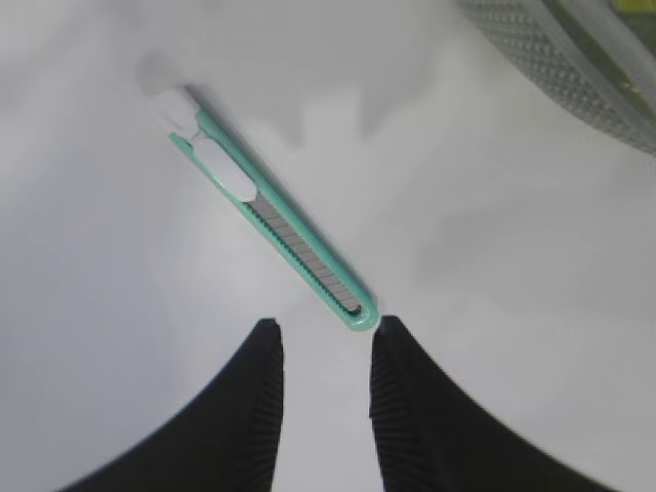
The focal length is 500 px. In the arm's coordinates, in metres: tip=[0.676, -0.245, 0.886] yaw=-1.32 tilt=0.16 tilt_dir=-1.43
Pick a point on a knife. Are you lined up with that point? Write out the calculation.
Knife: pixel (272, 219)
Spot straight below the gripper: (288, 202)
Error right in the picture ≈ -0.006 m
Error up in the picture ≈ -0.007 m
Picture right, in the arm's axes = (cos(yaw), sin(yaw)) = (cos(-1.32), sin(-1.32)) = (0.248, -0.969)
Picture up, in the arm's axes = (-sin(yaw), cos(yaw)) = (0.969, 0.248)
Move = error right × picture right + error up × picture up = -0.006 × (0.248, -0.969) + (-0.007) × (0.969, 0.248) = (-0.008, 0.004) m
Goal = tip + move = (0.676, -0.245) + (-0.008, 0.004) = (0.668, -0.241) m
Length of the move = √((-0.008)² + 0.004²) = 0.009 m
Lined up (within 0.02 m)? 0.009 < 0.02, so yes
